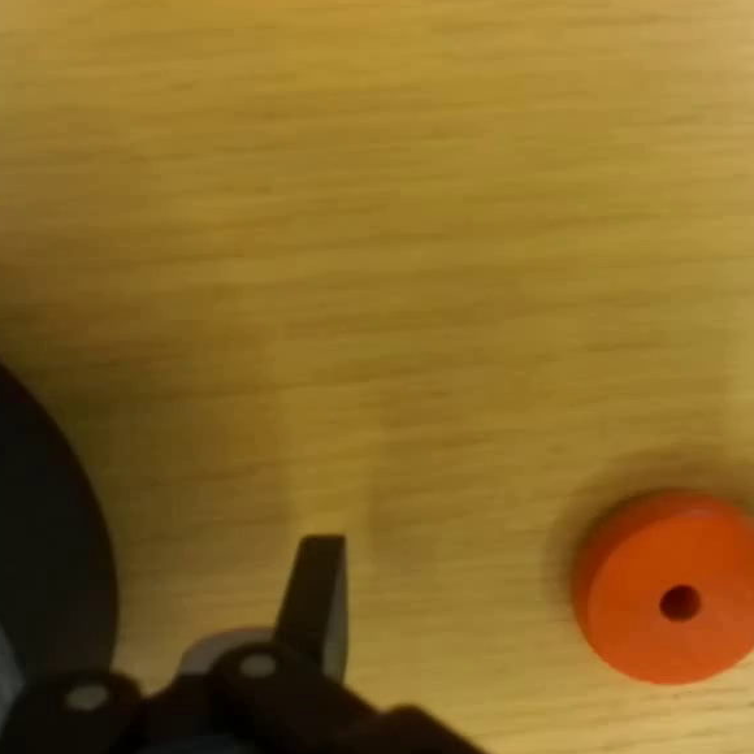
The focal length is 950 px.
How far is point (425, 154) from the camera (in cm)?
15.3
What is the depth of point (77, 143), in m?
0.148
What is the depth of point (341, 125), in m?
0.151
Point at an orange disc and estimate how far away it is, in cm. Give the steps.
Pixel: (677, 568)
Opposite edges: (676, 492), (676, 683)
Size in pixels = 683 - 492 = 191 px
Physical size: about 3.7 cm
Depth = focal length * physical size / size in pixels = 950 * 3.7 / 191 = 18.4 cm
